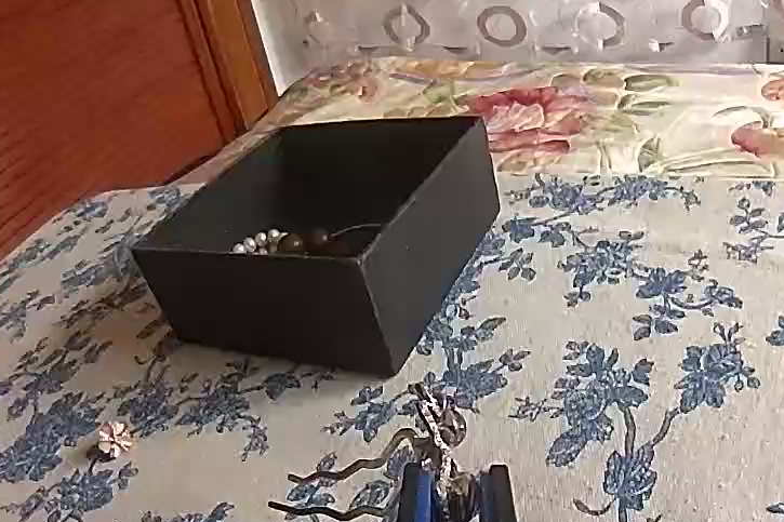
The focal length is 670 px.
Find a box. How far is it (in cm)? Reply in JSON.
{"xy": [359, 312], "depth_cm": 24.4}
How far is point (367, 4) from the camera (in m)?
2.096
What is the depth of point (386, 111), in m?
1.315
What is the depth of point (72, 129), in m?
1.017
